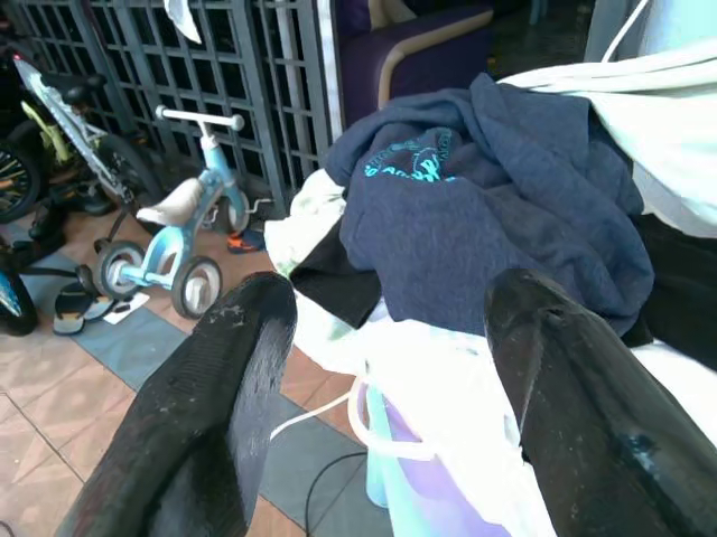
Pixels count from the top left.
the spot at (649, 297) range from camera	27.8 cm
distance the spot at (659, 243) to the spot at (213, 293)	110.0 cm
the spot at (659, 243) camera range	30.9 cm
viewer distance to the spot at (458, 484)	27.5 cm
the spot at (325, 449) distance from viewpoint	94.8 cm
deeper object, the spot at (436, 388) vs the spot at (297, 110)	the spot at (297, 110)
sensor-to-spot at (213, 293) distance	122.5 cm
